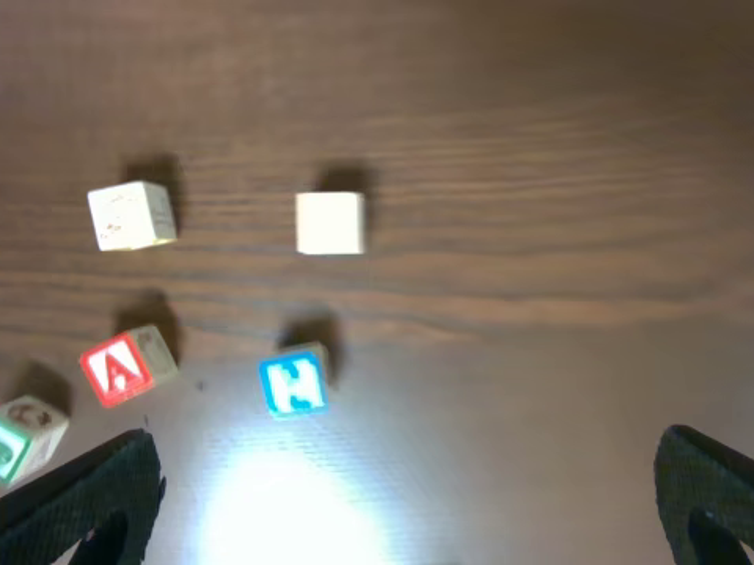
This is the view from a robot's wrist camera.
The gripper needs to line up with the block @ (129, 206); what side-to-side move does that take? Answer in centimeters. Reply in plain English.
Taken left-right from the claw, the block @ (129, 206) is located 13.7cm left.
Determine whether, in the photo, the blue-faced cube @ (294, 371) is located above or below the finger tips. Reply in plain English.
In the photo, the blue-faced cube @ (294, 371) is above the finger tips.
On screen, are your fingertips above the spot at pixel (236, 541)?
Yes.
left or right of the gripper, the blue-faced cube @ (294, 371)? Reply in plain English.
From the hand's current position, the blue-faced cube @ (294, 371) is to the left.
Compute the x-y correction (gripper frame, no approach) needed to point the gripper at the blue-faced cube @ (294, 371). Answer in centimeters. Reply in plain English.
The alignment correction needed for the blue-faced cube @ (294, 371) in the gripper's own frame is 5.4cm left and 8.0cm down.
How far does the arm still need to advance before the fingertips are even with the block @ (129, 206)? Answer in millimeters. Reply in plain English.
The forward distance from the fingertips along the gripper's pointing direction to the block @ (129, 206) is 176mm.
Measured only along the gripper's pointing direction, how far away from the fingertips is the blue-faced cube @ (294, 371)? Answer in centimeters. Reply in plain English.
The approach-axis offset between the TCP and the blue-faced cube @ (294, 371) is 14.6cm.
